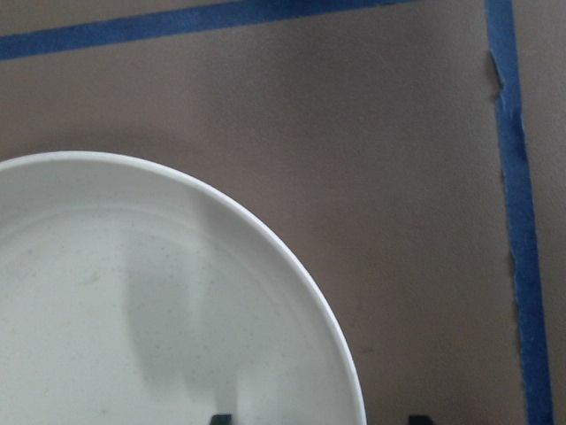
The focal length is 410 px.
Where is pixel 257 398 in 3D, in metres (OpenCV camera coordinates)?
(-0.010, 0.072, 0.156)

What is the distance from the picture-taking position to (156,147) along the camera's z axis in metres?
0.169

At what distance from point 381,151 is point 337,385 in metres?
0.088

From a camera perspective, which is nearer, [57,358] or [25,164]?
[25,164]

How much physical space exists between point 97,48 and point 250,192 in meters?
0.088

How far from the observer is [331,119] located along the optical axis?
0.162 metres

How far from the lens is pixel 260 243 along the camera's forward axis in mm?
145

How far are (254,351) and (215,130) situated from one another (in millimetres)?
89

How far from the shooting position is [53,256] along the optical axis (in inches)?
6.39

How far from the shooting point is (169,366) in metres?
0.161

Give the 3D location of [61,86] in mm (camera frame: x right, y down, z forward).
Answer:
(-94, -52, 172)

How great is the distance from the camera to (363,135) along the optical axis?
6.35 inches

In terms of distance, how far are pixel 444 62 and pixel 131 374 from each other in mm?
173

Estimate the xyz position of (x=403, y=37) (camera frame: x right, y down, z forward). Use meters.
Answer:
(0.047, -0.068, 0.159)

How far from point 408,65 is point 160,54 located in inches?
3.92

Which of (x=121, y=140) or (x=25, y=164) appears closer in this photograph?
(x=25, y=164)

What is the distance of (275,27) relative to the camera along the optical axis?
0.163 meters

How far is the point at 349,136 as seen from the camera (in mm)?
162

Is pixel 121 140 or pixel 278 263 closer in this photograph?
pixel 278 263

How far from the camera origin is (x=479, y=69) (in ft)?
0.515
